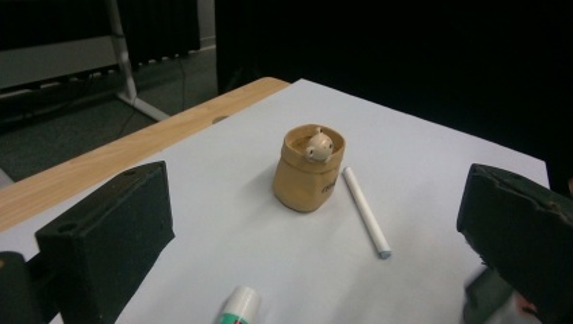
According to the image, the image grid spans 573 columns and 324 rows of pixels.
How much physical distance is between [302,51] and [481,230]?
1.245 m

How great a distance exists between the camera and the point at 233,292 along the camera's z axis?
24.4 centimetres

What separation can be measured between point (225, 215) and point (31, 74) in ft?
5.122

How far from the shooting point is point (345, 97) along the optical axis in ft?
2.074

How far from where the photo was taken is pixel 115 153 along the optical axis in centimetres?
43.4

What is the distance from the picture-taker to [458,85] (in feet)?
2.728

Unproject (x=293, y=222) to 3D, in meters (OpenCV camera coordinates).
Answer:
(0.010, 0.070, 0.338)

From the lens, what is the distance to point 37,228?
293mm

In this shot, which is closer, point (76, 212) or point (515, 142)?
point (76, 212)

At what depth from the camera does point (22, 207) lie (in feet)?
1.101

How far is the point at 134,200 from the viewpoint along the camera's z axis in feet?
0.236

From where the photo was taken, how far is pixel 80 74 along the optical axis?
186.8 cm

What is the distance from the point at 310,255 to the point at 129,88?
1.728 metres

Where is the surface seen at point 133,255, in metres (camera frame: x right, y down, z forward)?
(-0.037, 0.023, 0.072)

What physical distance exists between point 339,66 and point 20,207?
3.325ft

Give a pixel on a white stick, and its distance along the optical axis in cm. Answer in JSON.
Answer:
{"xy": [365, 211], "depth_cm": 35.0}

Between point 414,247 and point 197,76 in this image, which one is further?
point 197,76

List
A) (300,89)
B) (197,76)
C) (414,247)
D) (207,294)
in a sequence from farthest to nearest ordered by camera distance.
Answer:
(197,76), (300,89), (414,247), (207,294)
